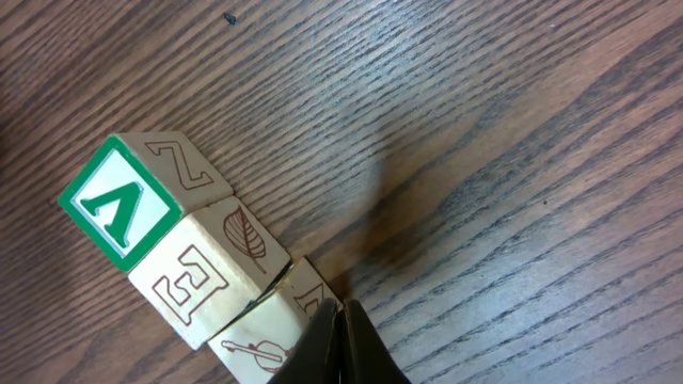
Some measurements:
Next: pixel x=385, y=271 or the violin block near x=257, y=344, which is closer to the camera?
the violin block near x=257, y=344
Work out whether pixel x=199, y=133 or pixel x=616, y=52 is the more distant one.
pixel x=199, y=133
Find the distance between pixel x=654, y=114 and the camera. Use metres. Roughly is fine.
around 0.10 meters
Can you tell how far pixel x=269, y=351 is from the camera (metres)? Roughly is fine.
around 0.10 meters
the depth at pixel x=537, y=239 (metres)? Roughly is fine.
around 0.11 meters
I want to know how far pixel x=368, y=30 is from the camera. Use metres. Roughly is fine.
around 0.11 meters
